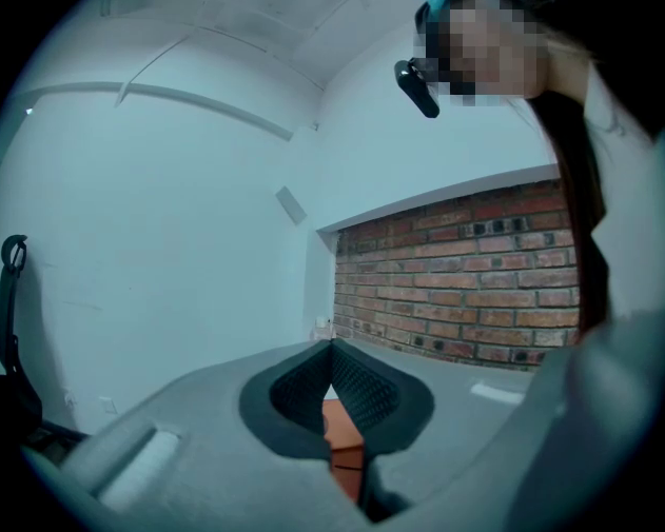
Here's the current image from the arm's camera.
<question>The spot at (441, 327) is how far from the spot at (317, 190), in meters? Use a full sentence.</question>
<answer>The 3D distance between the spot at (317, 190) and the spot at (441, 327) comes to 0.955 m.</answer>
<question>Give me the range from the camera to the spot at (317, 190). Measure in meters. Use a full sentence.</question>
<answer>In this image, the depth of the spot at (317, 190) is roughly 0.933 m.</answer>
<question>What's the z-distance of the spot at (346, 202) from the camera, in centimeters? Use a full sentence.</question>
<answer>The spot at (346, 202) is at a depth of 73.0 cm.</answer>
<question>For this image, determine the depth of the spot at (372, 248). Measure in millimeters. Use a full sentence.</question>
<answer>The z-distance from the camera to the spot at (372, 248) is 776 mm.</answer>
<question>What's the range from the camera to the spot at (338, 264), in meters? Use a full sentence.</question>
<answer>Along the camera's viewing axis, the spot at (338, 264) is 0.950 m out.</answer>
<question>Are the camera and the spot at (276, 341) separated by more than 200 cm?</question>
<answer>No</answer>
